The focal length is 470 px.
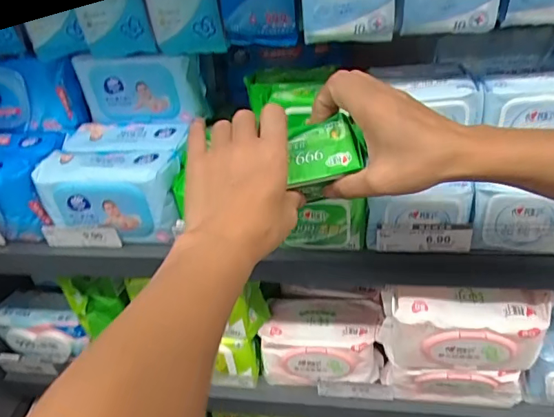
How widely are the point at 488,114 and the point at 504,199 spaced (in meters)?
0.091

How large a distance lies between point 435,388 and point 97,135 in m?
0.572

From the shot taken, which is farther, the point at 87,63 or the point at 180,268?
the point at 87,63

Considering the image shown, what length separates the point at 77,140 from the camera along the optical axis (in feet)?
2.074

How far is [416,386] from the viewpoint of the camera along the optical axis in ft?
2.130

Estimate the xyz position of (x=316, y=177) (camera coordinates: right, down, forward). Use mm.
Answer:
(33, -26, 392)

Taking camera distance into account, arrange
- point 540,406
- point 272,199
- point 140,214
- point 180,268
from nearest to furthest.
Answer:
1. point 180,268
2. point 272,199
3. point 140,214
4. point 540,406

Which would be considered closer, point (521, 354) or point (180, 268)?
point (180, 268)

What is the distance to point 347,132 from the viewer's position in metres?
0.395

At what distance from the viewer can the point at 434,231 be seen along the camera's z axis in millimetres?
508

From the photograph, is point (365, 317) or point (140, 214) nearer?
point (140, 214)

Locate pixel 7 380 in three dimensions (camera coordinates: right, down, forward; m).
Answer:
(-0.442, 0.282, 0.774)

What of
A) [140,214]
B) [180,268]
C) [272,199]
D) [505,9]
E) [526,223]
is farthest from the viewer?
[140,214]

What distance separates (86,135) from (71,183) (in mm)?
122

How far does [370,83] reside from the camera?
14.66 inches

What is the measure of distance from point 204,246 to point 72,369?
12.8cm

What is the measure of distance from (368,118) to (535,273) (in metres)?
0.290

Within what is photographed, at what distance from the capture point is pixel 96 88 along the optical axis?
631 millimetres

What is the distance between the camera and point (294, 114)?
1.752ft

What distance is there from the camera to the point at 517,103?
1.590ft

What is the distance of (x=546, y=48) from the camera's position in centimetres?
60.0

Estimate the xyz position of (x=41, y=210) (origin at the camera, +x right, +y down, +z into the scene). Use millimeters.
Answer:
(-293, 3, 585)

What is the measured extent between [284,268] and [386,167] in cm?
21.9
